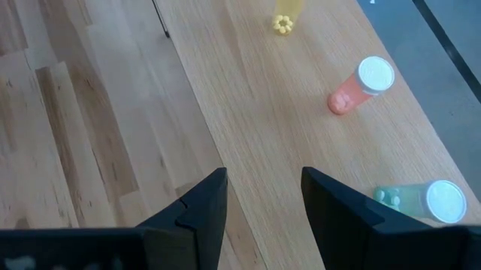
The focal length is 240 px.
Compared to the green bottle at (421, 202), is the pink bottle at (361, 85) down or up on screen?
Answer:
Up
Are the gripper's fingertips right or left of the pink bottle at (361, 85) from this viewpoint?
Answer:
Left
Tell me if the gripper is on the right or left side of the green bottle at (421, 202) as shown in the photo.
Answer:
Left
